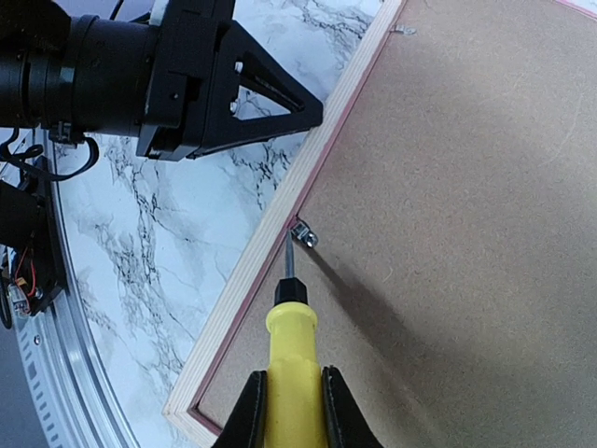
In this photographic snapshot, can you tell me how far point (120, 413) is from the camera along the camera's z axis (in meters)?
0.182

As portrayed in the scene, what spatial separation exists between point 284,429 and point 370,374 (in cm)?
9.5

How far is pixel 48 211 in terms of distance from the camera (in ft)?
0.887

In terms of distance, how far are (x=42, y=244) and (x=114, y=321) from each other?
0.432 ft

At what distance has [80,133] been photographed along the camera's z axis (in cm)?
12.2

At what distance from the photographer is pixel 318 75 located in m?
0.227

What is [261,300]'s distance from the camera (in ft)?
0.567

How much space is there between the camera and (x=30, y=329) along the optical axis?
0.781 ft

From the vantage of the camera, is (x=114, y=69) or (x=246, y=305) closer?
(x=114, y=69)

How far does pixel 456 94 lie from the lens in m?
0.175

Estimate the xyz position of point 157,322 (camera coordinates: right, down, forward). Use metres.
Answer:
(-0.090, 0.068, 0.197)

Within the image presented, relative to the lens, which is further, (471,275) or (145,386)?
(145,386)

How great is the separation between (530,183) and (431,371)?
11.5 centimetres

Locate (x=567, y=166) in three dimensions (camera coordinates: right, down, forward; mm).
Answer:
(164, -33, 139)

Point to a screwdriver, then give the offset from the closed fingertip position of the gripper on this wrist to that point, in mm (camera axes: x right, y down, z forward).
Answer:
[291, 336], offset (-1, -15, 5)

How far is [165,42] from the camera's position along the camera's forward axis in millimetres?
98

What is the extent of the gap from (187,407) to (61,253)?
0.198 meters

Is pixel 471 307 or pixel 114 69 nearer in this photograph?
pixel 114 69
